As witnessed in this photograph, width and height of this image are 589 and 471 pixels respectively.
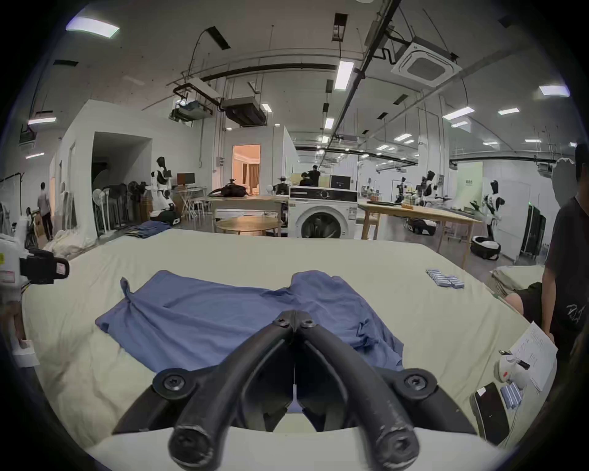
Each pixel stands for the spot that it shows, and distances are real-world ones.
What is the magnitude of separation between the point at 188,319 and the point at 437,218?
6.536 ft

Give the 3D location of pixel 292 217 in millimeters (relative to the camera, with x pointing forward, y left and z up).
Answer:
(1474, 16, 153)

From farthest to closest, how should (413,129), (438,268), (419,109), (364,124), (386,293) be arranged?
1. (364,124)
2. (413,129)
3. (419,109)
4. (438,268)
5. (386,293)

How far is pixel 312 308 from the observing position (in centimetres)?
37.4

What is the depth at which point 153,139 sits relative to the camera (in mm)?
3334

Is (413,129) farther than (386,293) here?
Yes

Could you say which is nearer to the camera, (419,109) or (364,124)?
(419,109)

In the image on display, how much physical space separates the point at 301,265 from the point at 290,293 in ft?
0.786

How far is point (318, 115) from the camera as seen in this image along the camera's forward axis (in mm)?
7161

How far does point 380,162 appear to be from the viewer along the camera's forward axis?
6942 millimetres

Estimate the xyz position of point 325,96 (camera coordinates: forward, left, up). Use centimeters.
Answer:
(627.5, -140.7, 639.8)

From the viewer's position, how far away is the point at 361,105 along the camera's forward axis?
259.77 inches

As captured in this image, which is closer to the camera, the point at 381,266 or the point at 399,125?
the point at 381,266

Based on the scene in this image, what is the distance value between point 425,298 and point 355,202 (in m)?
1.085

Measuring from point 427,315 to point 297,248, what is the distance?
60.6 centimetres

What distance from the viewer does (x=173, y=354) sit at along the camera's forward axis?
219 mm

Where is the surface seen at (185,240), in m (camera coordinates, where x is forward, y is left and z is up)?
(0.830, 0.594, -0.025)

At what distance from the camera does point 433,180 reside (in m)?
3.390

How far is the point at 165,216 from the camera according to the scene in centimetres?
298.6

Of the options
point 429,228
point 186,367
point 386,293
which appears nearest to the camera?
point 186,367

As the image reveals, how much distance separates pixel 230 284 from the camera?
482 millimetres

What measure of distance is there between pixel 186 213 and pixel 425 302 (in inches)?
198.82

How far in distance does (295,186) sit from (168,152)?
514.1 cm
